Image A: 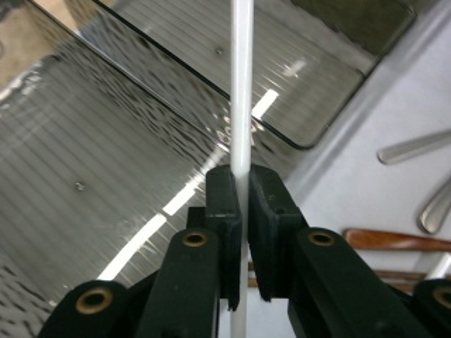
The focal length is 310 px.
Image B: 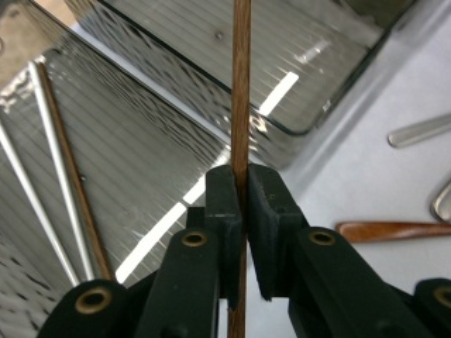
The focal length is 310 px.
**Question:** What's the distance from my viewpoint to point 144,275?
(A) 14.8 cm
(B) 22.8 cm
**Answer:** (B)

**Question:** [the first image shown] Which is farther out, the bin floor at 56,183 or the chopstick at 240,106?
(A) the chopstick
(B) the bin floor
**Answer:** (B)

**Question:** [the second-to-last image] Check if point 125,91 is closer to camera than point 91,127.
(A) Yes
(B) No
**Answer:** (A)

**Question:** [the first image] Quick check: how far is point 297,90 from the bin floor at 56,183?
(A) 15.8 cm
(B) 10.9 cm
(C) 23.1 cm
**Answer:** (C)

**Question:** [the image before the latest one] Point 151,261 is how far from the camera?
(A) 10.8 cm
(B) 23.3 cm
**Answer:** (B)

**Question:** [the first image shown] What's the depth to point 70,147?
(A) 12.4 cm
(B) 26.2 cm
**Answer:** (B)

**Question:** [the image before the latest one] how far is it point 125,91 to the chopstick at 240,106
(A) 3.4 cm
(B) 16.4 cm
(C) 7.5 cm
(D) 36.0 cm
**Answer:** (B)

